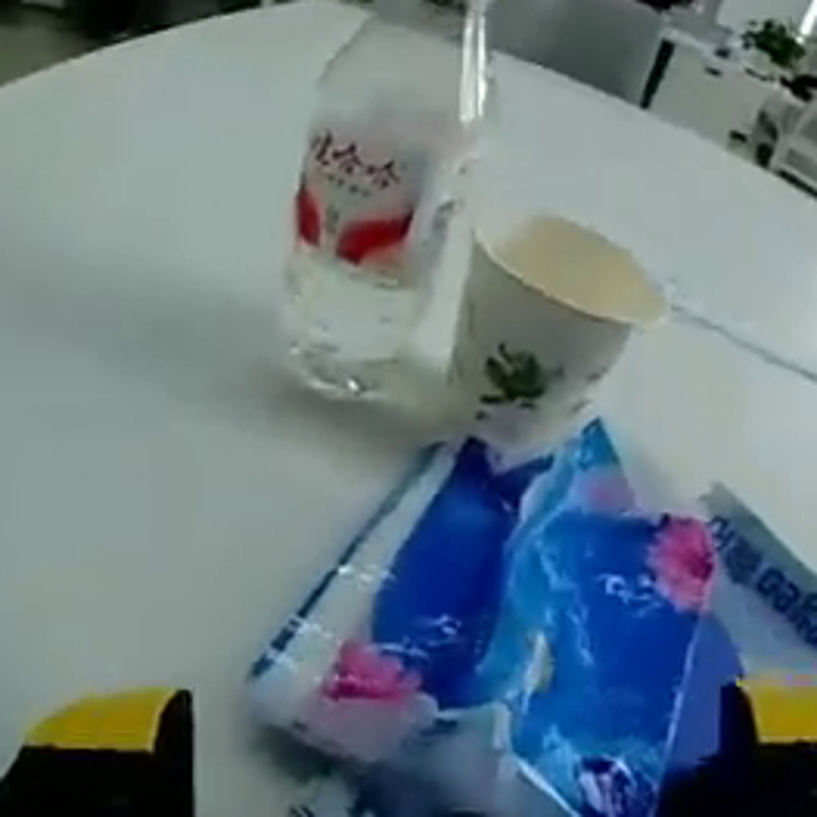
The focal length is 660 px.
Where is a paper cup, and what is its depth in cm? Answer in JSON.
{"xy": [566, 321], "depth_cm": 20.7}
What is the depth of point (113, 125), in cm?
37.6
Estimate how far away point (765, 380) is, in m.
0.38
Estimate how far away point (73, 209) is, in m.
0.30
